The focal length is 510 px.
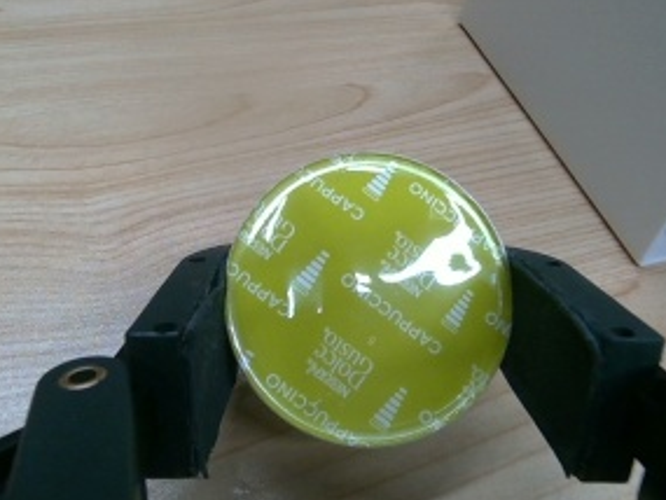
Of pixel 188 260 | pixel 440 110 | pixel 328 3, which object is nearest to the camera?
pixel 188 260

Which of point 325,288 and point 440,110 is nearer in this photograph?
point 325,288

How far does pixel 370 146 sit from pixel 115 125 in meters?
0.078

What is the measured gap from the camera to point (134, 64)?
167 millimetres

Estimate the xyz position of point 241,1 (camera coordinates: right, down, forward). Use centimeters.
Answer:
(-3.5, -9.7, 19.7)

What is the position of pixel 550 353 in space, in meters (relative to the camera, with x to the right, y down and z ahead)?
(0.034, 0.016, 0.080)

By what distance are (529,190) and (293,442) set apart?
10.8 centimetres

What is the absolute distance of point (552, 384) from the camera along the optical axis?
0.079 m

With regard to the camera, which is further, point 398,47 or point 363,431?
point 398,47

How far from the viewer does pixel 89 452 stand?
0.173 feet

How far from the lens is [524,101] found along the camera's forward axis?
0.601 feet

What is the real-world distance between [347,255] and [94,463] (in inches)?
1.95

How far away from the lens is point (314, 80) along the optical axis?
176mm

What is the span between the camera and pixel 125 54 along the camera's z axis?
0.168 meters

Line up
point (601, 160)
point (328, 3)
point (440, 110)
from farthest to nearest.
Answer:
1. point (328, 3)
2. point (440, 110)
3. point (601, 160)

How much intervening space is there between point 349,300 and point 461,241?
0.022 meters

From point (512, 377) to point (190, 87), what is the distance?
0.131 m

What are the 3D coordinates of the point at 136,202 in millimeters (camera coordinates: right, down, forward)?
(-53, -13, 135)

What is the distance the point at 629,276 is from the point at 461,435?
75 millimetres

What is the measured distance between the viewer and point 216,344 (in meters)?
0.082

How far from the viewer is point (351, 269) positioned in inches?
3.42

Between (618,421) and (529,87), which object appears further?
(529,87)

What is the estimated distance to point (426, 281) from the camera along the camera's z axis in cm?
8.7
